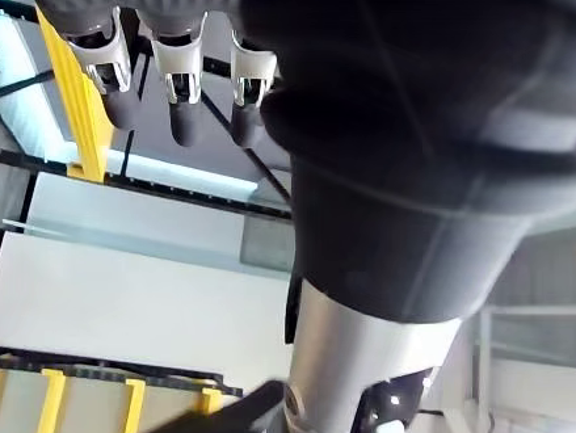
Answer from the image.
I need to know: is the surface at [316, 260] over 4 cm from the camera?
yes
Not the pixel distance, the real one: how far is the surface at [331, 310] from the surface at [316, 260]? Use centimetres. Just the number.
1.3
how far the surface at [320, 135] from the surface at [329, 255]
Use centimetres. Just the number.
2.7
Given the surface at [171, 66] and the surface at [329, 255], return the one closer to the camera.
surface at [329, 255]
Distance from camera: which is greater, the surface at [331, 310] or the surface at [320, 135]?
surface at [331, 310]
The surface at [328, 151] — depth? Use centimetres. Just the number.
6.9
